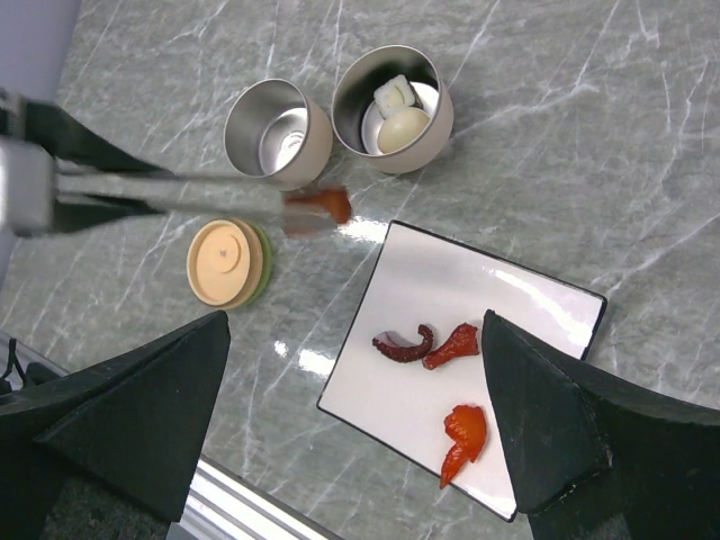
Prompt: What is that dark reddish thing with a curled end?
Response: It looks like an octopus tentacle.

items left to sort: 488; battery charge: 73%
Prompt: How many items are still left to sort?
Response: 488 items

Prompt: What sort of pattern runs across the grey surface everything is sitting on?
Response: It has a marble-like pattern with pale, branching veins.

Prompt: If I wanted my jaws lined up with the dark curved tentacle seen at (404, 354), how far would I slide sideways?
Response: right 4 centimetres

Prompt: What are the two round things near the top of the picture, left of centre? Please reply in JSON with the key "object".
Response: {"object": "metal cups"}

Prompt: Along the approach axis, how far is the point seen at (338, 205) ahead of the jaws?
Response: about 15 centimetres

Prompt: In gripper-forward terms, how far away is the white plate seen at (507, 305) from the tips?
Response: about 16 centimetres

